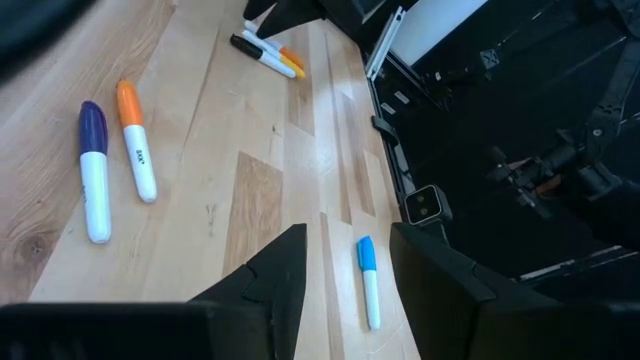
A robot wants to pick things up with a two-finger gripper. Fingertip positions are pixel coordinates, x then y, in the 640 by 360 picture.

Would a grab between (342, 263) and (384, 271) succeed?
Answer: Yes

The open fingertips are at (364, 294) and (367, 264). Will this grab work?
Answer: No

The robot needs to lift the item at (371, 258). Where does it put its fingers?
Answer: [[346, 272], [382, 273]]

